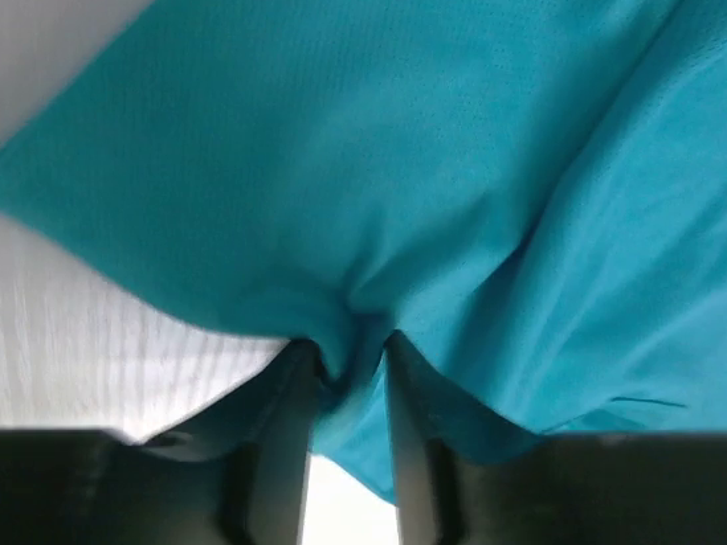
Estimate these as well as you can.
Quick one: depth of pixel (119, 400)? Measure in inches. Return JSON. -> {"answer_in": 5}
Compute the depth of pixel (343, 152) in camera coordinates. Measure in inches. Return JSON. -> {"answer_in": 5}
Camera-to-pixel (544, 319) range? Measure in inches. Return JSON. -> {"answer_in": 7}
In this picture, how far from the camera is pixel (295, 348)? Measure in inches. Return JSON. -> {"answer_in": 5}
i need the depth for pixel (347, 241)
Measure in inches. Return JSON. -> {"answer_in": 5}
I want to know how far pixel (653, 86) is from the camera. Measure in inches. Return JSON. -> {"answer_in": 5}
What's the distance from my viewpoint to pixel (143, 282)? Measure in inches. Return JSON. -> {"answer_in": 5}
